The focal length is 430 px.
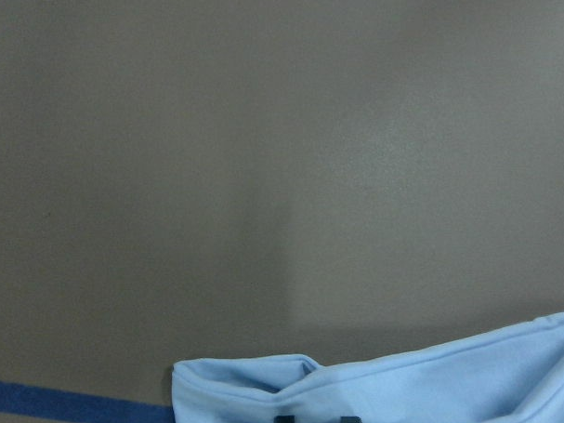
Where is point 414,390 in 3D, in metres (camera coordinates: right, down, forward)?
(0.055, 0.074, 0.179)

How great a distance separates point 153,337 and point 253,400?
0.045 m

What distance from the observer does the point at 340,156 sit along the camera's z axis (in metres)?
0.203

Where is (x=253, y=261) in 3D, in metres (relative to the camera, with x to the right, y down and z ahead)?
(-0.012, 0.021, 0.184)

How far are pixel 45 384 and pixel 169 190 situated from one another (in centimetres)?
8.5

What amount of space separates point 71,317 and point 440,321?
157 millimetres

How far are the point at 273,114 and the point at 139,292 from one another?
0.097m

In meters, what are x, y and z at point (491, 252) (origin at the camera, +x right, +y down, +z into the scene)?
(0.104, 0.020, 0.213)

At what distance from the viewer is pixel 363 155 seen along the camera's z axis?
0.678 ft

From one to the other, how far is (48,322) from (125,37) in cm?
12.1

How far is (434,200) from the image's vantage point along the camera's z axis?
211 mm

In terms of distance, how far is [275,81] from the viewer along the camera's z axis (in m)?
0.203

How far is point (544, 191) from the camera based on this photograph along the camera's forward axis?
0.229 m

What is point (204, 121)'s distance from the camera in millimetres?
191

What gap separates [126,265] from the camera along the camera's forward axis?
17.2cm

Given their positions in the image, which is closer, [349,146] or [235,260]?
[235,260]

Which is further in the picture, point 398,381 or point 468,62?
point 468,62

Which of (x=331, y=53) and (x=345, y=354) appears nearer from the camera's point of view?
(x=345, y=354)

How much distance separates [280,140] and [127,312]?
97mm

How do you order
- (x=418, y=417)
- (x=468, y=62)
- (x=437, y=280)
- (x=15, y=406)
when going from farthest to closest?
(x=468, y=62)
(x=437, y=280)
(x=418, y=417)
(x=15, y=406)

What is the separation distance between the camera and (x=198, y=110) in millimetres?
191

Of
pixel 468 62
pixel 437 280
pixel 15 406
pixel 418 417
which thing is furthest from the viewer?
pixel 468 62

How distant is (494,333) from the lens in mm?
195
